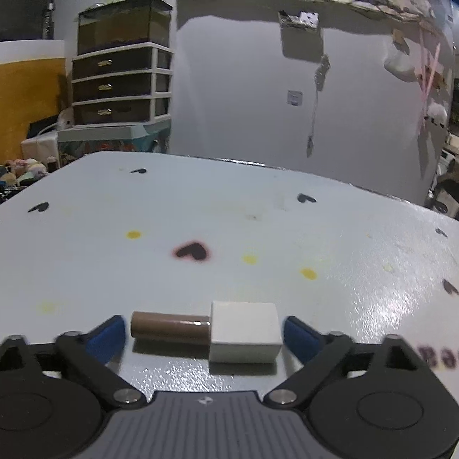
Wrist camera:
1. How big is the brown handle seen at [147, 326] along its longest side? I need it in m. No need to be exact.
0.04
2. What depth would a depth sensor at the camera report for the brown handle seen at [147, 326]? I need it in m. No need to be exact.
0.14
